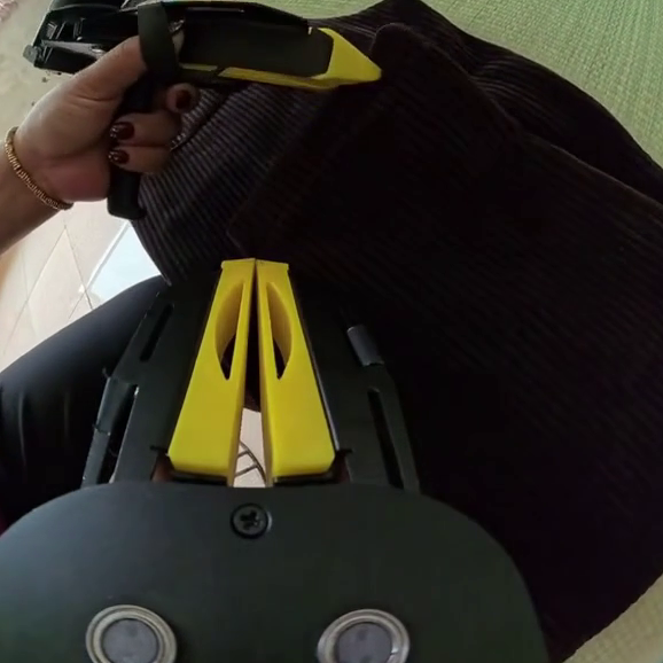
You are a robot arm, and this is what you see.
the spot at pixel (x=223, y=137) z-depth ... 26.0 centimeters
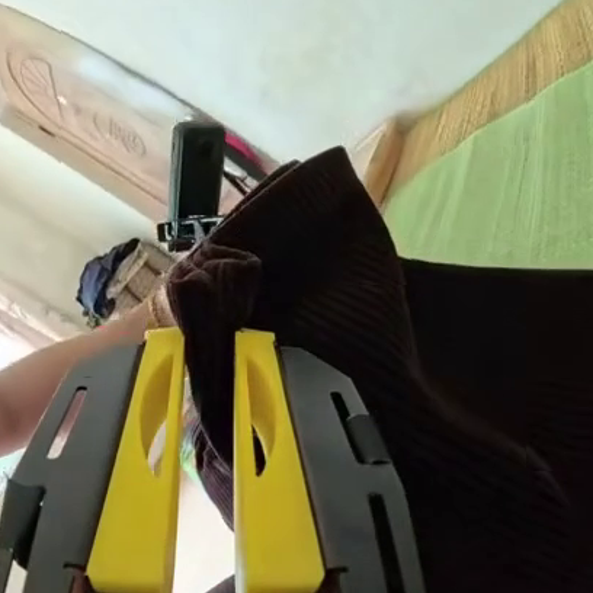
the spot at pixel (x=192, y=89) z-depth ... 144.6 centimeters
